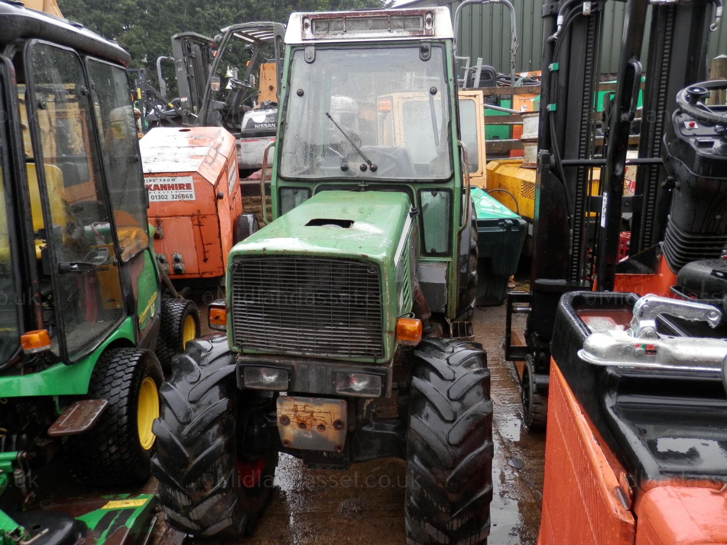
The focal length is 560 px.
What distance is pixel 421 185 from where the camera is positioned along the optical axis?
3.34 metres

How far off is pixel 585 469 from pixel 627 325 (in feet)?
1.79

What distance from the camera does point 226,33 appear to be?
7.23 metres

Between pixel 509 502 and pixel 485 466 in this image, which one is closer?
pixel 485 466

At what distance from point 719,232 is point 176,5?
27176mm

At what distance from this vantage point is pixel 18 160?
8.14ft

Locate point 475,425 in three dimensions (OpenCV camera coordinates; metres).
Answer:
(0.47, 0.64, 2.35)

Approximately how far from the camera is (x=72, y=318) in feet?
9.28

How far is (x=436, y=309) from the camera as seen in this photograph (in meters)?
3.51

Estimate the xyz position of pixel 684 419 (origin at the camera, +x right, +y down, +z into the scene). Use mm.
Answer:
(708, 324, 1234)

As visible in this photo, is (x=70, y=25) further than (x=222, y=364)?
Yes

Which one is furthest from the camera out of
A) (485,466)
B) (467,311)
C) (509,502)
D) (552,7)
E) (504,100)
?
(504,100)

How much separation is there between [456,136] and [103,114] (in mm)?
2156

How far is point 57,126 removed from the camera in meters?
2.88

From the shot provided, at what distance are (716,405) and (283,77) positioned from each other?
117 inches

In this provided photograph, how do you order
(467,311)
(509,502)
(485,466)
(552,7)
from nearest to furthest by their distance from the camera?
1. (485,466)
2. (509,502)
3. (552,7)
4. (467,311)

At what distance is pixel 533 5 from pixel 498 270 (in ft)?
41.6

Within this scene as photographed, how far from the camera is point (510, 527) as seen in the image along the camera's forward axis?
9.27 feet

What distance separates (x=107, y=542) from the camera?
247 cm

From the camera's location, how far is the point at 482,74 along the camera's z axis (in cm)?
1204

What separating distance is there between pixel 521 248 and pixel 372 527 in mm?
4064

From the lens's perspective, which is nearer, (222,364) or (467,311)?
(222,364)

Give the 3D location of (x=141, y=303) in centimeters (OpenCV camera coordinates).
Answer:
(-149, 21, 374)
